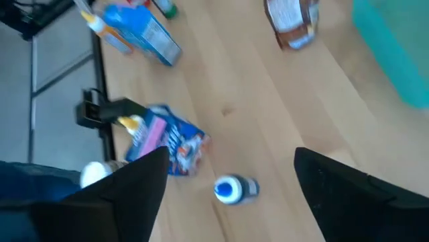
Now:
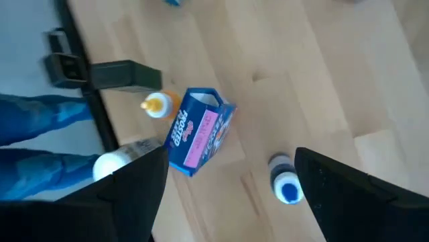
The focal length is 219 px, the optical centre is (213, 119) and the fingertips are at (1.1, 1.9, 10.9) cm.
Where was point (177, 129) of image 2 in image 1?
[137, 135]
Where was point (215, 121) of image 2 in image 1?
[165, 128]
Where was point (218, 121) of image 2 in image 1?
[172, 131]
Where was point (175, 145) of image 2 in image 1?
[136, 146]
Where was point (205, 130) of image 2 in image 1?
[154, 133]
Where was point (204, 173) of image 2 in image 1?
[180, 197]
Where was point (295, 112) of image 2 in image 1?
[259, 140]
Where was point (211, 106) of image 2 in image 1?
[162, 116]
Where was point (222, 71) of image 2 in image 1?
[200, 109]
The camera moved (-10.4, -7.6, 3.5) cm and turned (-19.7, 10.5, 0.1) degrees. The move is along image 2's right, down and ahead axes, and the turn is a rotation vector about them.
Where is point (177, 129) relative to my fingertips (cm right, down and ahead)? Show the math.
Match in image 1: (137, 135)
Lens distortion: small
With the camera's turn undone = (137, 135) rotated by (19.7, -10.5, -0.1) degrees = (84, 56)
Parallax in x = 84 - 177 = -93 px
Pixels from centre = 84 - 213 = -129 px
Depth = (focal length * move right - pixels from centre * move ahead) / parallax = (219 * (-10.4) - (-129) * 3.5) / (-93) = (-2277.6 - (-451.5)) / (-93) = -1826.1 / (-93) = 19.6 cm
Right of the camera = (x - centre x) * depth / focal length = (177 - 213) * 19.6 / 219 = -3.2 cm
Down from the camera = (y - centre y) * depth / focal length = (129 - 119) * 19.6 / 219 = 0.9 cm
Offset = (right, down, depth) - fingertips = (-3.2, 0.9, 19.6) - (1.1, 1.9, 10.9) = (-4.3, -1.0, 8.7) cm
Would closing now pinch that exact spot? no
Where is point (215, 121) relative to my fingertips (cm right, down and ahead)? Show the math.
Match in image 1: (165, 128)
Lens distortion: small
With the camera's turn undone = (165, 128) rotated by (19.7, -10.5, -0.1) degrees = (117, 49)
Parallax in x = 117 - 215 = -98 px
Pixels from centre = 117 - 213 = -96 px
Depth = (focal length * move right - pixels from centre * move ahead) / parallax = (219 * (-10.4) - (-96) * 3.5) / (-98) = (-2277.6 - (-336)) / (-98) = -1941.6 / (-98) = 19.8 cm
Right of the camera = (x - centre x) * depth / focal length = (215 - 213) * 19.8 / 219 = 0.2 cm
Down from the camera = (y - centre y) * depth / focal length = (121 - 119) * 19.8 / 219 = 0.2 cm
Offset = (right, down, depth) - fingertips = (0.2, 0.2, 19.8) - (1.1, 1.9, 10.9) = (-0.9, -1.7, 8.9) cm
Would closing now pinch that exact spot? no
